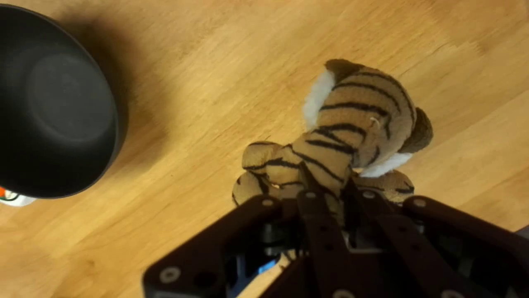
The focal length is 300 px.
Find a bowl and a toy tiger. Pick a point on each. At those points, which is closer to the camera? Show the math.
Bowl: at (70, 97), depth ~ 32.3 cm
Toy tiger: at (363, 111), depth ~ 14.1 cm
Compare the depths: 14.1 < 32.3
Closer: toy tiger
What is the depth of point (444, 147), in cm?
32.3
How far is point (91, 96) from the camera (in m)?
0.322
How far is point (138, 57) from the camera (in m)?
0.309
